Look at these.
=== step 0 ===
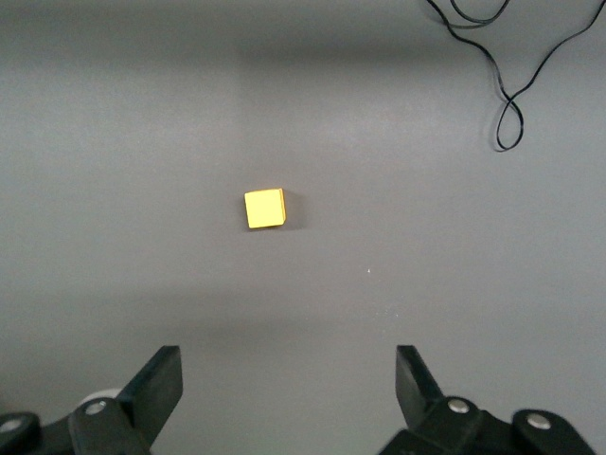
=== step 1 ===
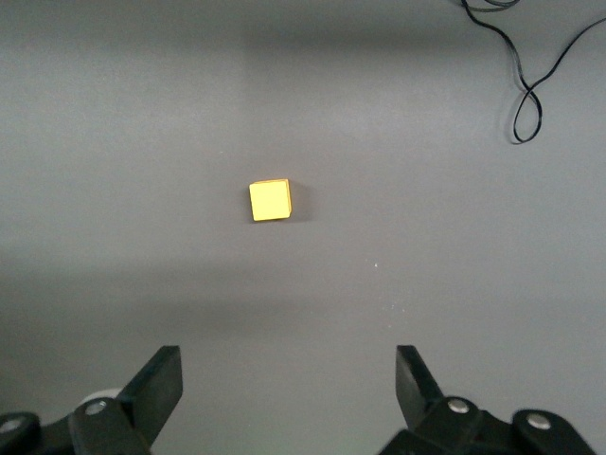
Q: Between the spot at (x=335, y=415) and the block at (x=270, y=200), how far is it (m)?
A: 0.381
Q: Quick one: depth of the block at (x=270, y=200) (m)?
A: 0.497
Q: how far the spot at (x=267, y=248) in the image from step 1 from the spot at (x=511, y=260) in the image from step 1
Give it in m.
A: 0.376
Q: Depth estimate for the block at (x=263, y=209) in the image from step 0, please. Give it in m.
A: 0.517
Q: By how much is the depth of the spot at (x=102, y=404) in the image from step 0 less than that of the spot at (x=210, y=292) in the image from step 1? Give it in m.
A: 0.466
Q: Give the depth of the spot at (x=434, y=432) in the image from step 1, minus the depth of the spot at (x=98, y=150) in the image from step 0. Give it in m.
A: -0.462
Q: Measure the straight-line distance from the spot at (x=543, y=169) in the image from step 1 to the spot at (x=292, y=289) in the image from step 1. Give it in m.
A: 0.416
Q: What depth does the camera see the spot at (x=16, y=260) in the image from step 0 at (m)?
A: 0.578
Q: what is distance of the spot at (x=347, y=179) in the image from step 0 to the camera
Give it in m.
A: 0.560
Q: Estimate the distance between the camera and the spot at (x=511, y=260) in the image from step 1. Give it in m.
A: 0.560
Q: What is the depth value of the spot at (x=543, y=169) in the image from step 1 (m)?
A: 0.536
